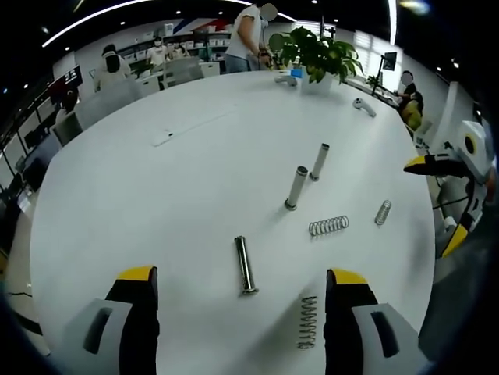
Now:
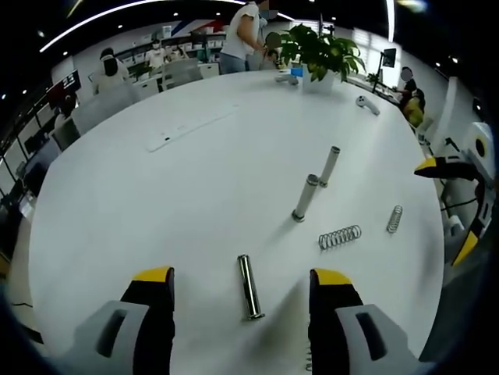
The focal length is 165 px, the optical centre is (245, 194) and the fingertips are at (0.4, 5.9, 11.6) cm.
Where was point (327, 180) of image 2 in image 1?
[318, 174]
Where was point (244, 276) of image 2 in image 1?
[240, 255]
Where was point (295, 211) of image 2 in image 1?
[287, 200]
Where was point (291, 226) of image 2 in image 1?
[284, 213]
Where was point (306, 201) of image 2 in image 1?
[297, 191]
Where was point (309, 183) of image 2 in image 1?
[299, 174]
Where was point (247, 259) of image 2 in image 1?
[243, 239]
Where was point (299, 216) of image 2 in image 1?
[291, 205]
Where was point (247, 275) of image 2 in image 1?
[243, 253]
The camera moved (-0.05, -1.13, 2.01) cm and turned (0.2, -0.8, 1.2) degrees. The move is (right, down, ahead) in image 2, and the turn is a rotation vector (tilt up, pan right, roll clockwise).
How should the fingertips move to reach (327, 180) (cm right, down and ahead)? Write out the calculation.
Match in image 1: (318, 174)
Lens distortion: small
Without the rotation = (318, 174) rotated by (-0.2, 0.8, -1.2) degrees = (320, 173)
Shift in x = 320 - 327 = -7 px, too small to triangulate
Depth by eye: about 20.2 cm
Right of the camera: about 11.0 cm
Down from the camera: about -2.0 cm
Offset = (right, down, depth) - fingertips = (11.0, -2.0, 20.2) - (0.4, 5.9, 11.6) = (10.6, -7.9, 8.6) cm
Would closing now pinch that exact spot? no
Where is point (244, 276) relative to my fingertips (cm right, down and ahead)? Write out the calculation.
Match in image 1: (240, 255)
Lens distortion: too large to triangulate
Depth by eye: about 12.7 cm
Right of the camera: about -0.1 cm
Down from the camera: about 6.9 cm
Offset = (right, down, depth) - fingertips = (-0.1, 6.9, 12.7) - (0.4, 5.9, 11.6) = (-0.5, 1.0, 1.1) cm
Would closing now pinch that exact spot? maybe
